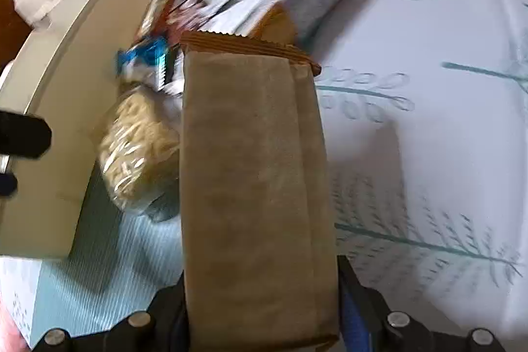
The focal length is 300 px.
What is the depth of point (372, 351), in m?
0.070
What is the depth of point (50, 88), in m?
0.189
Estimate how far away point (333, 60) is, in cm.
18.4
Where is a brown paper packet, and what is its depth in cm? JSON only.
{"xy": [254, 181], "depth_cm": 10.5}
